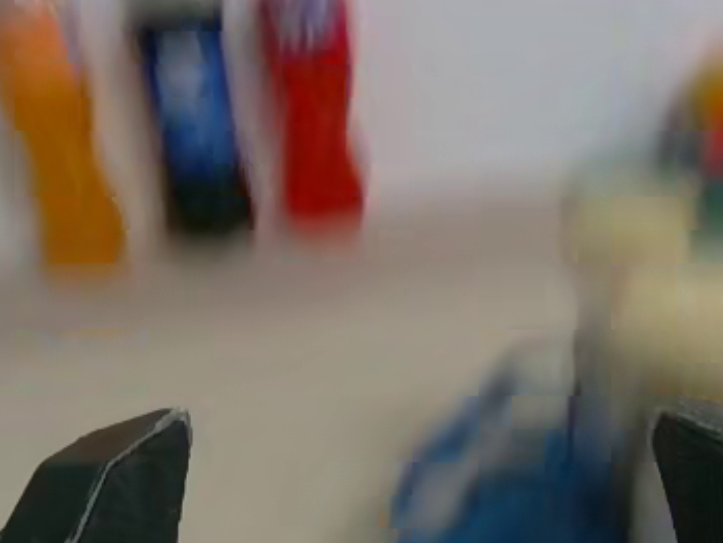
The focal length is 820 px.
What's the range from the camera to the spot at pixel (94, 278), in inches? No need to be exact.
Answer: 23 in
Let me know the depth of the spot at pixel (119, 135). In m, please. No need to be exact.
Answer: 0.61 m
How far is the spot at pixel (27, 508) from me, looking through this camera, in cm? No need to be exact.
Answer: 7 cm
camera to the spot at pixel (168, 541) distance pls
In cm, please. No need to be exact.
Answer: 9 cm
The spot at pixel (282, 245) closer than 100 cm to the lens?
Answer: yep
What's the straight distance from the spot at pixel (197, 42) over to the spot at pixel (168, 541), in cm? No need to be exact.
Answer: 51 cm
